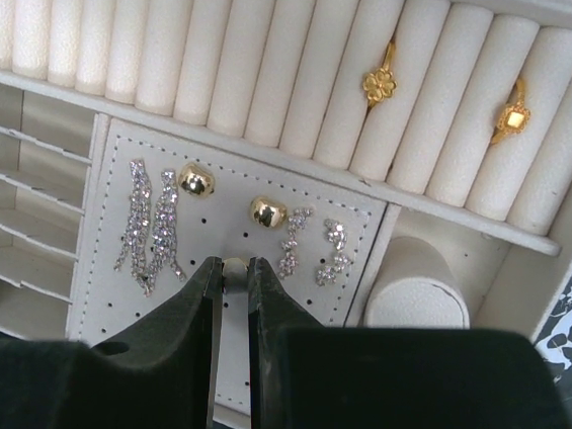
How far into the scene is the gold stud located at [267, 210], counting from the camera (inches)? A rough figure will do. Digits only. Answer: 6
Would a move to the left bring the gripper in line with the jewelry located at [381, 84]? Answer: no
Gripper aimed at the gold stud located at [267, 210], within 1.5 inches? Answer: yes
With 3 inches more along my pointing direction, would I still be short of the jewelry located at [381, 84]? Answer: no
